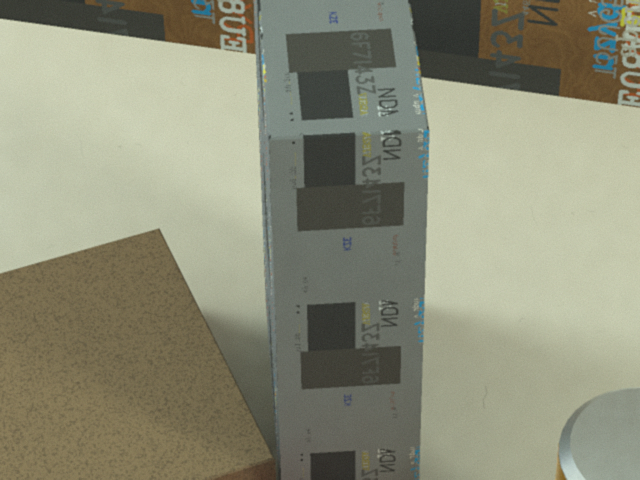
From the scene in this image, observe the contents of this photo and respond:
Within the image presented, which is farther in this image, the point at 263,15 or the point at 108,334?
the point at 108,334

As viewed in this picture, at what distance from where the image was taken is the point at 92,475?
95.2 centimetres

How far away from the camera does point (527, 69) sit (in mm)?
1230

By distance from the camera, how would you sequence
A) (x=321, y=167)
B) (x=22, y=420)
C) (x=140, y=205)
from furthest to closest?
1. (x=140, y=205)
2. (x=22, y=420)
3. (x=321, y=167)

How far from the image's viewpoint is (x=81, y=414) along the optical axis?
976 mm

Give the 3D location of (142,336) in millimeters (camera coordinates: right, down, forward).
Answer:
(-77, 42, 1007)

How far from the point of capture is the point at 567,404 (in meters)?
1.041

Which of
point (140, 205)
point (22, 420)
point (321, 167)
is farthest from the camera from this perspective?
point (140, 205)

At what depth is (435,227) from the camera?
3.680 ft

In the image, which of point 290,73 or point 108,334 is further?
point 108,334

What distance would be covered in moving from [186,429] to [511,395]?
0.528 ft

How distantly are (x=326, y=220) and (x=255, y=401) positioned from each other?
215 millimetres

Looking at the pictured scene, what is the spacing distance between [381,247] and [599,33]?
14.97 inches

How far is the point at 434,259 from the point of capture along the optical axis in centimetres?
110.6

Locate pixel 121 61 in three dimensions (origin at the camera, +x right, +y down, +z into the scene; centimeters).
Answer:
(-10.3, -9.3, 121.1)

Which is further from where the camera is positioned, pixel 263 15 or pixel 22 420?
pixel 22 420

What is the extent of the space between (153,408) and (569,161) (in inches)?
11.17

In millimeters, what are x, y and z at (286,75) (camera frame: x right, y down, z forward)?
(-12, -59, 840)

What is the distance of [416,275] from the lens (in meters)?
0.870

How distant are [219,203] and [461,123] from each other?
0.133m

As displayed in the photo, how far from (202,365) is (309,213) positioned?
170mm

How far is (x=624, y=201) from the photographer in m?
1.133

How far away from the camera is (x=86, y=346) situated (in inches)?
39.48
